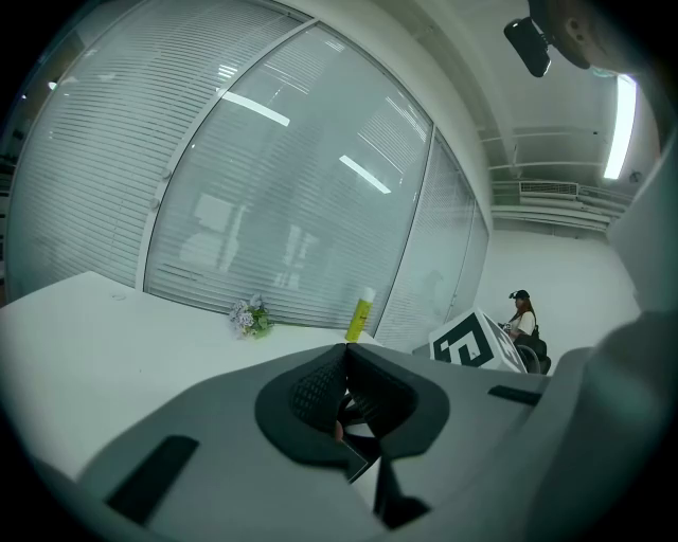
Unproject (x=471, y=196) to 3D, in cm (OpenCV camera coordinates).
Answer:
(150.7, -83.8, 144.5)

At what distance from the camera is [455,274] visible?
4.604 ft

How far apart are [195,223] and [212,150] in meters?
0.246

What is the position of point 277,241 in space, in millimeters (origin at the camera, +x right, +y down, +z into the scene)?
(-226, -96, 540)

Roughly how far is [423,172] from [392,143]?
310 mm

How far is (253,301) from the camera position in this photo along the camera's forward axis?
0.468m

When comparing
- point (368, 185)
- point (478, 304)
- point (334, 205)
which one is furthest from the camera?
point (478, 304)

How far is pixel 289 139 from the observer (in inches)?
18.87

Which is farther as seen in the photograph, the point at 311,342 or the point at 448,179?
the point at 448,179

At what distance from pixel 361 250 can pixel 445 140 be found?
128.8 cm

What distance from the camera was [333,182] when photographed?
0.603m

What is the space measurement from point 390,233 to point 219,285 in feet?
2.607

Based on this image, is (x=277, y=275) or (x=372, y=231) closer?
(x=277, y=275)

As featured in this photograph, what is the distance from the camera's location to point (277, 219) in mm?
526

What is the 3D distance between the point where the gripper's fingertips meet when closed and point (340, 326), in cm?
68.4

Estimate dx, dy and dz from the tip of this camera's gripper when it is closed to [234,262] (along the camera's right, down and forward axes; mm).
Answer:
(-362, -77, 367)

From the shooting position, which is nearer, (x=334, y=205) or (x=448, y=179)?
(x=334, y=205)

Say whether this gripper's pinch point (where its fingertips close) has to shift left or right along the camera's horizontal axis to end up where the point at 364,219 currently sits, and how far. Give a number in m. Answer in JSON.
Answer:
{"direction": "right", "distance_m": 0.103}

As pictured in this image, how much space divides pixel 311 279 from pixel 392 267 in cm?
46.9

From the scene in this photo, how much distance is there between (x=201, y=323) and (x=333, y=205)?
610 mm

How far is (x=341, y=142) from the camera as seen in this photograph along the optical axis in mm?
583

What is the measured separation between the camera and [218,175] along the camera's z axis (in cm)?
39.5

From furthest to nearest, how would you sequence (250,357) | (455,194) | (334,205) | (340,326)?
(455,194), (340,326), (334,205), (250,357)

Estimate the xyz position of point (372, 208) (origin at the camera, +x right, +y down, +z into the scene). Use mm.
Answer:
(150, -291, 726)

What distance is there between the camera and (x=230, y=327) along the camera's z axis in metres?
0.408

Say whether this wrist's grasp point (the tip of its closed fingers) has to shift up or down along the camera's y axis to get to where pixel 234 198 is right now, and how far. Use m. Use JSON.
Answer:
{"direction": "up", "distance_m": 0.282}

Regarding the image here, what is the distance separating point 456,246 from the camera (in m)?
1.317
